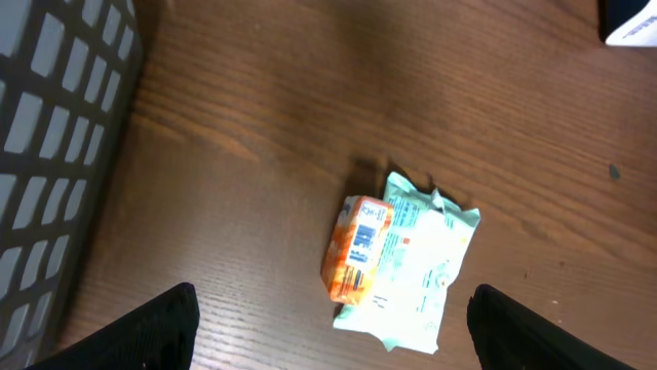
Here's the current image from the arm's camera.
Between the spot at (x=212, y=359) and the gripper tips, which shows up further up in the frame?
the gripper tips
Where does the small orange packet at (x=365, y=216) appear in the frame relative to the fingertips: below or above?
above
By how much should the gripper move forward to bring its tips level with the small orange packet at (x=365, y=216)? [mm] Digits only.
128
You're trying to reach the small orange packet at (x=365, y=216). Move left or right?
right
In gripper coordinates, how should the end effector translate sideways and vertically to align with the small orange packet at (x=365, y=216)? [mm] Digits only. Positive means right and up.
(25, -49)
